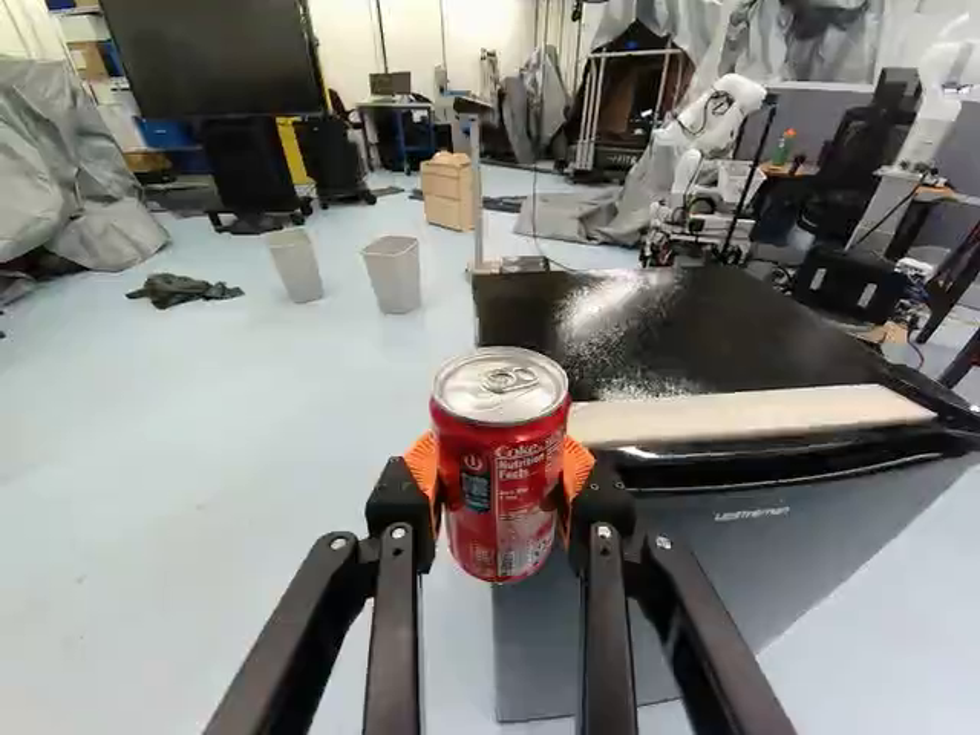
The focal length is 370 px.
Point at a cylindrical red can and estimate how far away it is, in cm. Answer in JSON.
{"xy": [487, 513], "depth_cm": 16.0}
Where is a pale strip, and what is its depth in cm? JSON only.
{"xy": [754, 414], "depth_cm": 33.7}
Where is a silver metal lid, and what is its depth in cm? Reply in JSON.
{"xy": [506, 386], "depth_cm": 15.7}
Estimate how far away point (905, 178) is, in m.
1.277
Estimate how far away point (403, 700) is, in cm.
8.0
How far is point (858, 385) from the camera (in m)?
0.370
